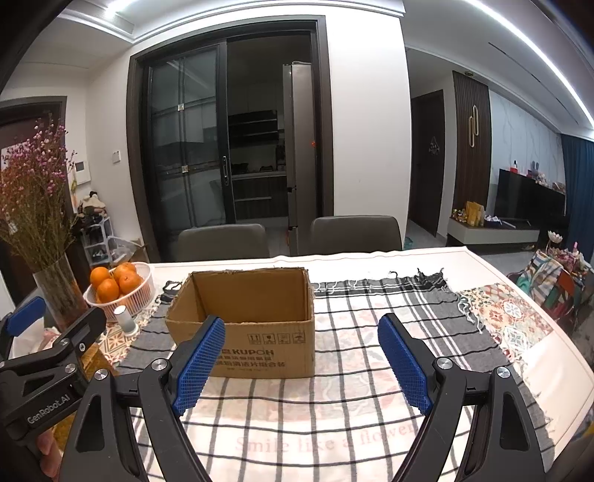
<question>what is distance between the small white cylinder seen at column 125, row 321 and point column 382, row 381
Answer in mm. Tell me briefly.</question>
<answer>It comes to 593 millimetres.</answer>
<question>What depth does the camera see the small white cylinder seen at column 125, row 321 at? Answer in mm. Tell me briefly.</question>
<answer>It's roughly 430 millimetres from the lens.</answer>
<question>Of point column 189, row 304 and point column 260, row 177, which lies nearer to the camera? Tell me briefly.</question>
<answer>It's point column 189, row 304.</answer>
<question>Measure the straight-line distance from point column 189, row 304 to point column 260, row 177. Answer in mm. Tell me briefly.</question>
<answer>3190 millimetres</answer>
